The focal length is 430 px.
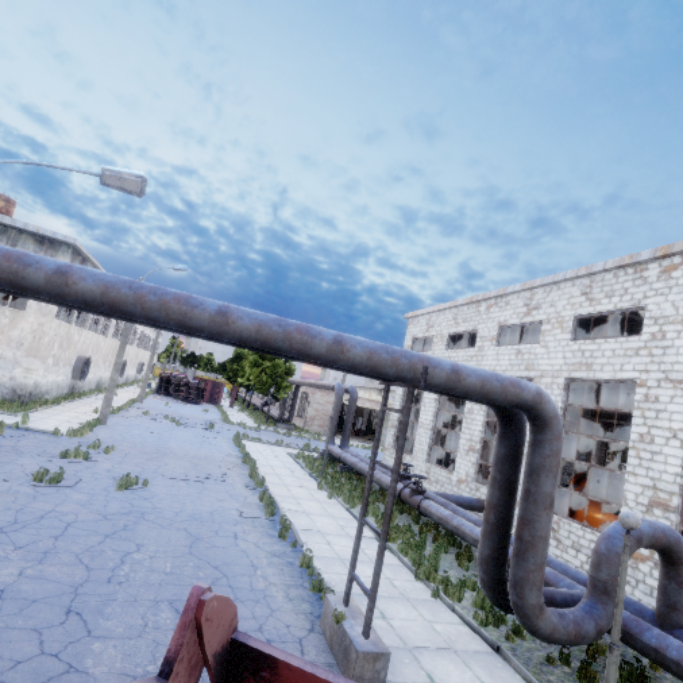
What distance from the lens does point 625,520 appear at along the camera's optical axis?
24.4 feet

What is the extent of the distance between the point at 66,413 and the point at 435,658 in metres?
25.3

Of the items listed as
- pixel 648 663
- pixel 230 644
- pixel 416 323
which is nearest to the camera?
pixel 230 644

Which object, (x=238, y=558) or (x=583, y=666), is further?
(x=238, y=558)

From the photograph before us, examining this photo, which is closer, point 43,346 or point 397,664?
point 397,664

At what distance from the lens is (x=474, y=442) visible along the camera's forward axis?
70.5 feet

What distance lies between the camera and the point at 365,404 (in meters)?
49.9

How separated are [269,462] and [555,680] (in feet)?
58.8

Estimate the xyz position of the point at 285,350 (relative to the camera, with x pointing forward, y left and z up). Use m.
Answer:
(6.79, 0.90, -0.15)

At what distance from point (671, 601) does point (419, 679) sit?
571 centimetres

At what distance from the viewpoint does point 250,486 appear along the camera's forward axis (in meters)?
17.7

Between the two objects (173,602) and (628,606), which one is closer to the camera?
(173,602)

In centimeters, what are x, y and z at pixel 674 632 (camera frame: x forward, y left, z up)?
(895, -664, -584)

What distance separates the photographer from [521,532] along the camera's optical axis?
8.15 meters

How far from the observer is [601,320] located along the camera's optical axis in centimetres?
2410

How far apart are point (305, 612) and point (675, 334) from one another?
1339cm

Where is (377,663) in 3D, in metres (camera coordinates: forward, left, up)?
(6.76, -0.54, -5.02)

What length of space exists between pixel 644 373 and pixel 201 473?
16.9m

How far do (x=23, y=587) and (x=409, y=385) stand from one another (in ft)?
24.8

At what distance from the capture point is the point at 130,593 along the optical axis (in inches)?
309

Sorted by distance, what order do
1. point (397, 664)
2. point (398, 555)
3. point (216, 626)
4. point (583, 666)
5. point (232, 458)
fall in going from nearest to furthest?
1. point (216, 626)
2. point (397, 664)
3. point (583, 666)
4. point (398, 555)
5. point (232, 458)

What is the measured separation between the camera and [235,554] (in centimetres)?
1070

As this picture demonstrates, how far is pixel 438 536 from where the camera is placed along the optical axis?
1542cm
